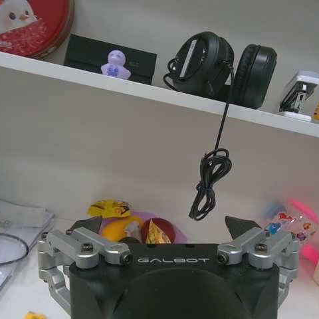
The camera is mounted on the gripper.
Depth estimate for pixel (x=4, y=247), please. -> Roughly 455 mm
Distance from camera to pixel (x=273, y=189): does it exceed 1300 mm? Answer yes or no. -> No
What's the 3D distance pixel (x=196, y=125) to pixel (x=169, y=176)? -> Roughly 140 mm
